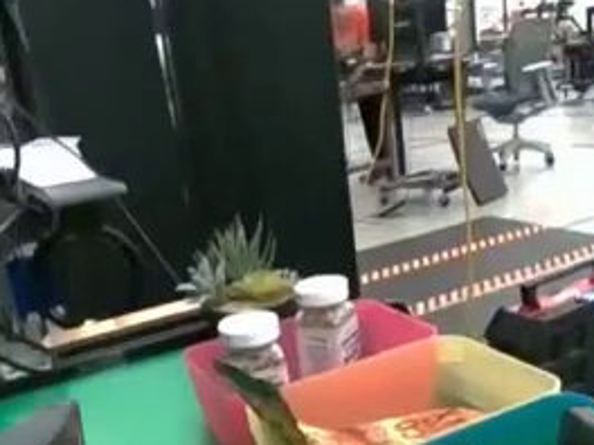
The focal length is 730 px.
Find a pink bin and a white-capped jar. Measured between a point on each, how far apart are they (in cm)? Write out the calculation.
Pink bin: pixel (381, 324), depth ≈ 64.6 cm
White-capped jar: pixel (327, 324), depth ≈ 59.4 cm
Difference in the image plane ≈ 5.2 cm
Depth difference = 64.6 - 59.4 = 5.2 cm
Total distance = sqrt(difference in the image plane^2 + depth difference^2) = sqrt(5.2^2 + 5.2^2) = 7.4 cm
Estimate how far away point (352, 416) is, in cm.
55.2
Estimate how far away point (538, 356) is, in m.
1.90
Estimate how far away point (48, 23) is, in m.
2.14
